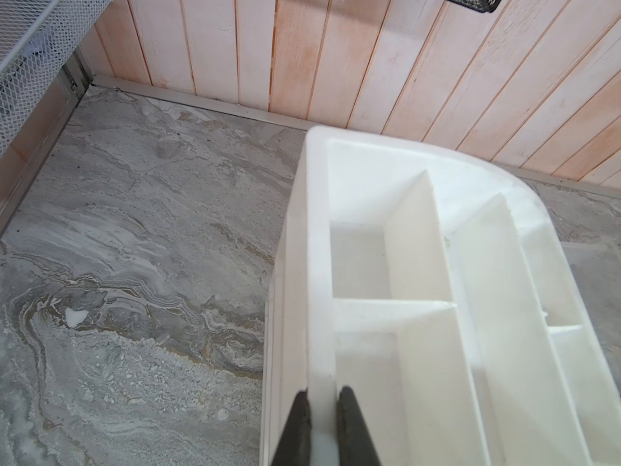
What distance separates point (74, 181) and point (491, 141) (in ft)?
2.062

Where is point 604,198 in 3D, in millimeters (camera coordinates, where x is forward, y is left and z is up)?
(538, -549, 60)

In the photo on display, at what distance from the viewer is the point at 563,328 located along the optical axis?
0.516ft

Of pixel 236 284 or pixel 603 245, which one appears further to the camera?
pixel 603 245

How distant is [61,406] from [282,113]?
1.458ft

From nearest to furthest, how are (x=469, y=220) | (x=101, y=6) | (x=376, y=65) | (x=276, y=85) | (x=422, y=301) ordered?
1. (x=422, y=301)
2. (x=469, y=220)
3. (x=101, y=6)
4. (x=376, y=65)
5. (x=276, y=85)

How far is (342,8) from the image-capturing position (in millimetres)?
379

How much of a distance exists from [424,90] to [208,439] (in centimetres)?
50.1

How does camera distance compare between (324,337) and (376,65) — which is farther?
(376,65)

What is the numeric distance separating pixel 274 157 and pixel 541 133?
45.3 cm

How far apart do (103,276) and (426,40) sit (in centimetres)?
48.2

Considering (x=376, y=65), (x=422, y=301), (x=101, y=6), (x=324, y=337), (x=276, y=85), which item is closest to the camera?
(x=324, y=337)

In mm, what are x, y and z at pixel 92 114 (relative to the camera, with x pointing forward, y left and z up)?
(431, 298, 154)

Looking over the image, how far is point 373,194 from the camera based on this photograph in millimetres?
180

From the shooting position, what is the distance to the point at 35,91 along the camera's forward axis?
0.277m

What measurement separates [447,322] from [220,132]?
406mm

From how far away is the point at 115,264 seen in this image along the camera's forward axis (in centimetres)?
35.2

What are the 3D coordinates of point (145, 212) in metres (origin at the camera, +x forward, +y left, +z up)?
(0.383, 0.202, 0.024)

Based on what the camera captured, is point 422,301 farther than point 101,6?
No

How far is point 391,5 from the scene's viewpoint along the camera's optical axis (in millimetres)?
371

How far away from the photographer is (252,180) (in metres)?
0.429

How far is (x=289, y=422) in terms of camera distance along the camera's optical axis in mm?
80

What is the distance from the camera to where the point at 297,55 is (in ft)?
1.426
